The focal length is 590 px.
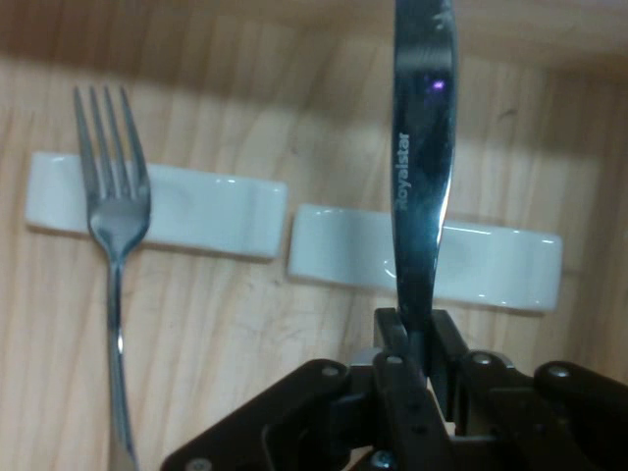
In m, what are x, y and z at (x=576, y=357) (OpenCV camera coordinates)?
(0.115, 0.054, 0.263)

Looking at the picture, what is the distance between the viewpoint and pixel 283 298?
0.889ft

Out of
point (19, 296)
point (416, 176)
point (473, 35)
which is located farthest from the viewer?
point (19, 296)

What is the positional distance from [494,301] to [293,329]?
0.09 metres

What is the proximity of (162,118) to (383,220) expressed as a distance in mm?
112

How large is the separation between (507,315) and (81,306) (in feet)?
0.63

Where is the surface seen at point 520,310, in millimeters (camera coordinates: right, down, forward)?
(91, 34, 265)

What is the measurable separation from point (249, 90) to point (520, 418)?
0.673 feet

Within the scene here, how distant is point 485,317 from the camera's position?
266 millimetres

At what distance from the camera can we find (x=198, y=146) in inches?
10.79

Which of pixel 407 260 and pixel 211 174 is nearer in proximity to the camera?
pixel 407 260

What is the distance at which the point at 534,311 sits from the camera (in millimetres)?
265

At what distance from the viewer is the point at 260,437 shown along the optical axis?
107 mm

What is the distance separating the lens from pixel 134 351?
273 millimetres

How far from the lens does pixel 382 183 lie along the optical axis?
0.27 metres

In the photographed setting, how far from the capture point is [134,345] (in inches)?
10.76

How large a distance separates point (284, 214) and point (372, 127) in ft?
0.19

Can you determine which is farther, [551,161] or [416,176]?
[551,161]

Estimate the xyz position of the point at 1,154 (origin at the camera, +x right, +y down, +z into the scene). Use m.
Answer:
(-0.145, -0.037, 0.278)

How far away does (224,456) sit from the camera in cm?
10.1

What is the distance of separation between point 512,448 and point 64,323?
0.23m

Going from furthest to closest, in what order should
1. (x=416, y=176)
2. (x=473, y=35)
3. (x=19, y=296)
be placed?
(x=19, y=296) → (x=473, y=35) → (x=416, y=176)
